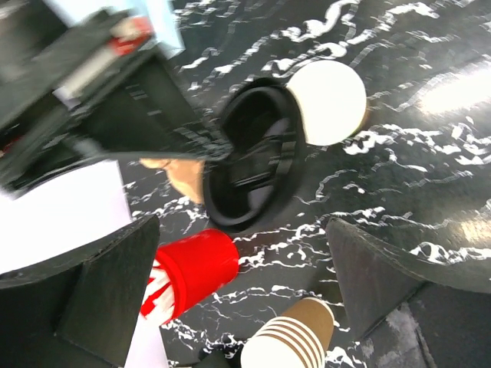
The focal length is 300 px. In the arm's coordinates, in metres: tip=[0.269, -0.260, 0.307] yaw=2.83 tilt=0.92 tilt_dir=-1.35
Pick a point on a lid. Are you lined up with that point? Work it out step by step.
Lid: pixel (248, 187)
Where the gripper would land if lowered vertically: (246, 224)
Error right in the picture: about -0.016 m
Error up in the picture: about 0.015 m
Picture right, in the arm's axes = (cos(yaw), sin(yaw)) = (cos(2.83), sin(2.83)) = (-0.952, 0.307)
Picture up, in the arm's axes = (-sin(yaw), cos(yaw)) = (-0.307, -0.952)
Move = error right * picture right + error up * picture up = -0.016 * (-0.952, 0.307) + 0.015 * (-0.307, -0.952) = (0.011, -0.019) m
Target = tip + move = (0.269, -0.260) + (0.011, -0.019) = (0.280, -0.279) m
Distance to move = sqrt(0.011^2 + (-0.019)^2) = 0.022 m
Lined up (within 0.02 m)? 0.022 >= 0.02, so no
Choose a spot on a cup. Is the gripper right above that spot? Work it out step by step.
Cup: pixel (193, 266)
Where the gripper would land if lowered vertically: (246, 224)
Error right in the picture: about -0.217 m
Error up in the picture: about -0.131 m
Picture right, in the arm's axes = (cos(yaw), sin(yaw)) = (cos(2.83), sin(2.83)) = (-0.952, 0.307)
Picture up, in the arm's axes = (-sin(yaw), cos(yaw)) = (-0.307, -0.952)
Move = error right * picture right + error up * picture up = -0.217 * (-0.952, 0.307) + (-0.131) * (-0.307, -0.952) = (0.247, 0.058) m
Target = tip + move = (0.269, -0.260) + (0.247, 0.058) = (0.516, -0.202) m
Distance to move = sqrt(0.247^2 + 0.058^2) = 0.254 m
Lined up (within 0.02 m)? 0.254 >= 0.02, so no
